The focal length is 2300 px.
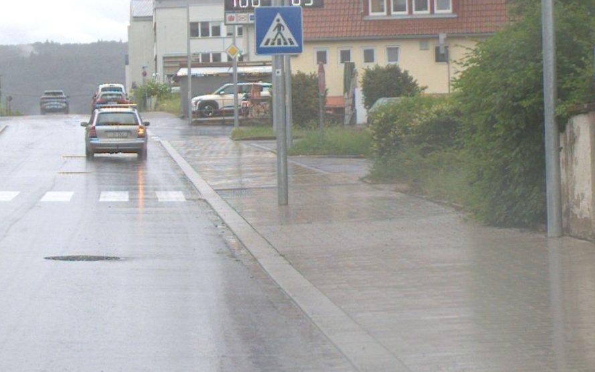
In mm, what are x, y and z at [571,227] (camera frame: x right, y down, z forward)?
(2983, 448, 25347)

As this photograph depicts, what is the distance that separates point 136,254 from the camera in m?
36.0

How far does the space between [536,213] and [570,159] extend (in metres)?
2.41

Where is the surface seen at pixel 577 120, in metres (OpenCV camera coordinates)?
(3.05, -0.71, 25.30)

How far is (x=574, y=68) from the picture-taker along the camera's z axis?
83.5 ft

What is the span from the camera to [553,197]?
86.9 ft

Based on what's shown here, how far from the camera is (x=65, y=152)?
3579 centimetres

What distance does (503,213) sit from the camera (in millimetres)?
29092

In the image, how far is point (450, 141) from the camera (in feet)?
140

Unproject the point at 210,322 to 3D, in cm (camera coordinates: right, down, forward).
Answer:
(-136, 211, 3582)

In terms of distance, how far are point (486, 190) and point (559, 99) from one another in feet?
14.1

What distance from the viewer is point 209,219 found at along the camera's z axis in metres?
35.8

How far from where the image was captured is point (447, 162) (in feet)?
126

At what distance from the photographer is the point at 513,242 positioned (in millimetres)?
24477
